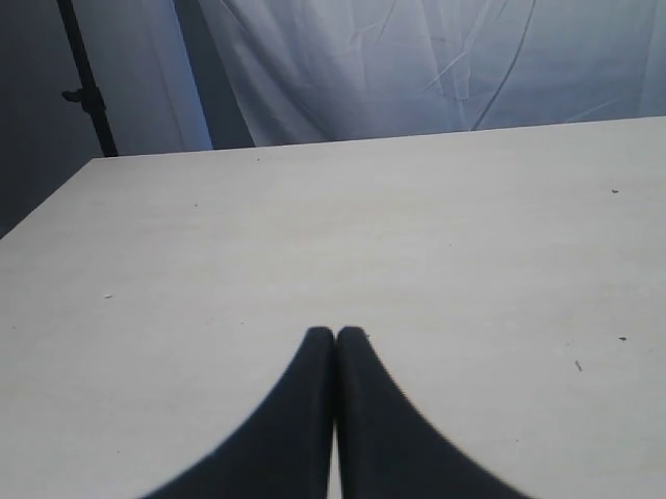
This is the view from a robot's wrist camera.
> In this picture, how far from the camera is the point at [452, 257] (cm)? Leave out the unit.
44.9
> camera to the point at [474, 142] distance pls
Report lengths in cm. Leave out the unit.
65.0
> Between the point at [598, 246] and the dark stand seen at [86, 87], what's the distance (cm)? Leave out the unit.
73.3
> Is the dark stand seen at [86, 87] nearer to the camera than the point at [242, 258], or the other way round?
point at [242, 258]
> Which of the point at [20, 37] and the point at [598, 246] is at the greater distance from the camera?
point at [20, 37]
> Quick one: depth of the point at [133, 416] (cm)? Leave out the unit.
33.7
